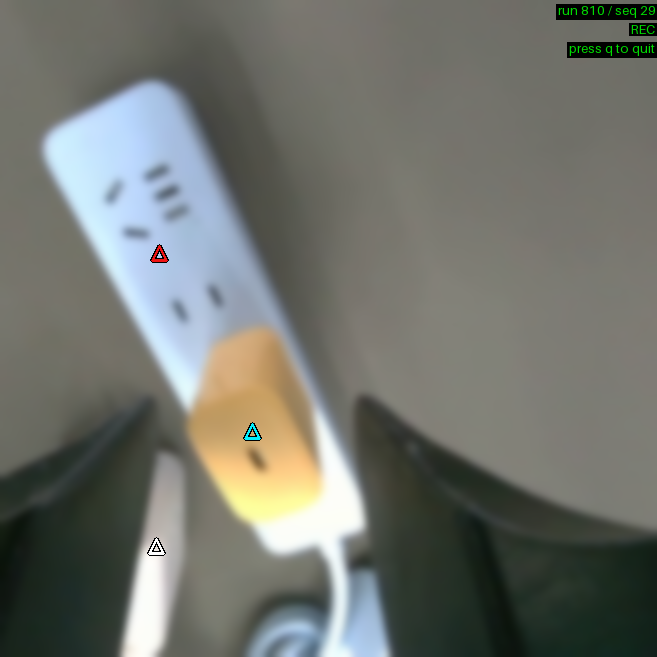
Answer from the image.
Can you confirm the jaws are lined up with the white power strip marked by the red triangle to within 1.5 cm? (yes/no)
No
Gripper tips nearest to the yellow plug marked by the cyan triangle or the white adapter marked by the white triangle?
Should be the yellow plug.
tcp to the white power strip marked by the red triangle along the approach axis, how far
Around 4.5 cm forward.
